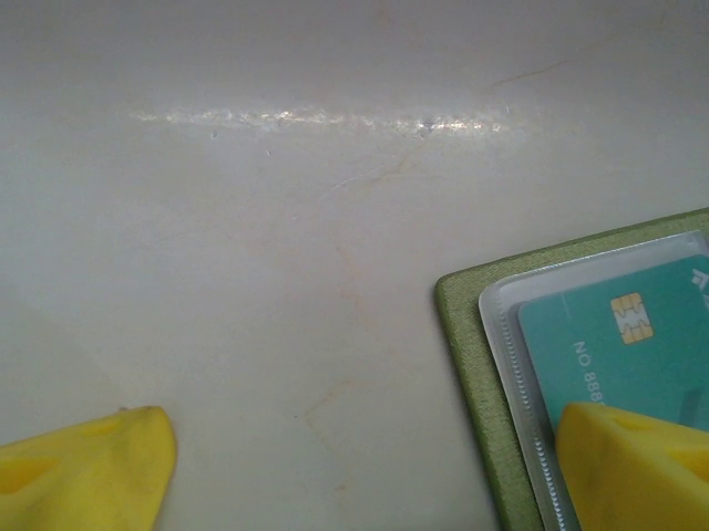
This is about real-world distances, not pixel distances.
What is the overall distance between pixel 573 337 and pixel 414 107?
2.74 inches

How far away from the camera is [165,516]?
9.0 cm

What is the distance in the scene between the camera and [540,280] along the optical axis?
0.349 ft

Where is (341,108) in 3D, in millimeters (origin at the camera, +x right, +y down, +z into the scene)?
(-3, -40, 112)

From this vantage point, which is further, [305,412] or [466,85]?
[466,85]

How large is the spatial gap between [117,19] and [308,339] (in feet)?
0.30

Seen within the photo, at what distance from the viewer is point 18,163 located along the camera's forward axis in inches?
3.87

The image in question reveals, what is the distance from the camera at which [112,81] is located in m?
0.10

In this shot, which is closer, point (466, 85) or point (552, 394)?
point (552, 394)

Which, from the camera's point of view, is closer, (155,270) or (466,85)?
(155,270)

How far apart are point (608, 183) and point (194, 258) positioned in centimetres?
11.1

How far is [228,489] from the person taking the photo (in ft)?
0.30

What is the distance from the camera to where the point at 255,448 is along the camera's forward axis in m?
0.10

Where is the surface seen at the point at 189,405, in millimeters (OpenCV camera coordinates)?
(-36, 31, 95)

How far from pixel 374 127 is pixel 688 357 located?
93 mm

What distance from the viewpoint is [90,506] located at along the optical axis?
2.72 inches

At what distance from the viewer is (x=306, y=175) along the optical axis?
0.11 m

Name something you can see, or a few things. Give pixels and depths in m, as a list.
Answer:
- card (620, 354): 0.099 m
